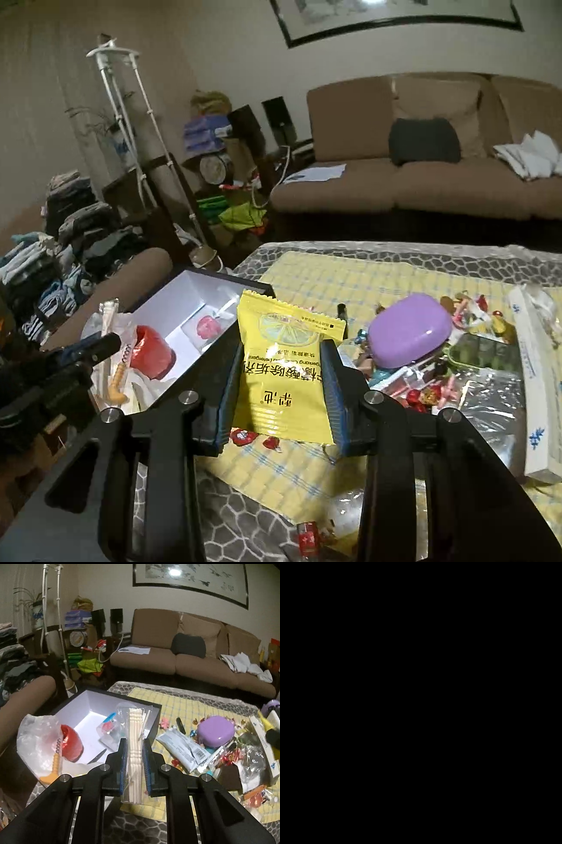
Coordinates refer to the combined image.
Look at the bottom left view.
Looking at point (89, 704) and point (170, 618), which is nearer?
point (89, 704)

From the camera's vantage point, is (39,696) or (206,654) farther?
(206,654)

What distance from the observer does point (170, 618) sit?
133.8 cm

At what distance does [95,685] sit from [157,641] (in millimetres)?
912

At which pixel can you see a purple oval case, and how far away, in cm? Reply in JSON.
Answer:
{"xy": [215, 731], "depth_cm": 37.0}

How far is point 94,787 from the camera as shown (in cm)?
5.9

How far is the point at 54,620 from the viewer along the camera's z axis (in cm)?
121.0

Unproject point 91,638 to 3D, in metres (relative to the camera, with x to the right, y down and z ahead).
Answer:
(-0.669, -0.914, 1.604)

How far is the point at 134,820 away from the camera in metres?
0.214

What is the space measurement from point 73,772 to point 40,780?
0.083 meters

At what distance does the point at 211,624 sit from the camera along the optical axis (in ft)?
4.004

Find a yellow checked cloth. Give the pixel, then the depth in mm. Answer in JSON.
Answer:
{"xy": [193, 706], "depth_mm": 571}

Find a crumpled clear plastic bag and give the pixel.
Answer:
(36, 736)

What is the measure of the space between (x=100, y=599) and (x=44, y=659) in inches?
58.09

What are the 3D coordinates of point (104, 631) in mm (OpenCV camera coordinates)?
(-538, -1124, 1796)

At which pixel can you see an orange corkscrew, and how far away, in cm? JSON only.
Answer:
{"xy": [54, 768], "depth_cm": 22.0}

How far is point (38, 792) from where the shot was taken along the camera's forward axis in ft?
0.734

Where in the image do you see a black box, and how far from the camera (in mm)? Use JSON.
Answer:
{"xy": [156, 719], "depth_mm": 333}

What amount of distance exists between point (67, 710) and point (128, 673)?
909mm

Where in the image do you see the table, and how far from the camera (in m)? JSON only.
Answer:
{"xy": [180, 698], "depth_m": 0.623}

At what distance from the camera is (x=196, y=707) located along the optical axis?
22.14 inches

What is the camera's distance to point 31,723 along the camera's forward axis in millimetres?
259

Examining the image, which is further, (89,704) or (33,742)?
(89,704)
